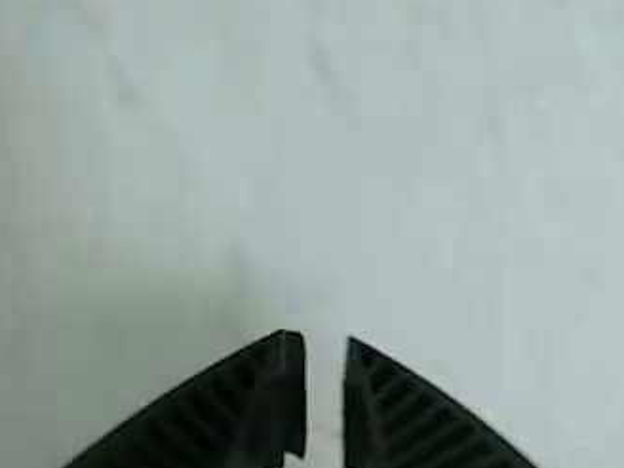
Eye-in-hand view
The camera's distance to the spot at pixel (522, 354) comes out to 161mm.
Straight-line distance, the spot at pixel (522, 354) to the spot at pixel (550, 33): 67mm.
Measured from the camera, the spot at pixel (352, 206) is 168mm away.
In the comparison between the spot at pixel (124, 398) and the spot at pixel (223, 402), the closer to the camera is the spot at pixel (223, 402).
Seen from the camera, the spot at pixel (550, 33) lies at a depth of 177mm.
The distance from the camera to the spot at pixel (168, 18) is 178mm.
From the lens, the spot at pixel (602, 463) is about 156mm away.
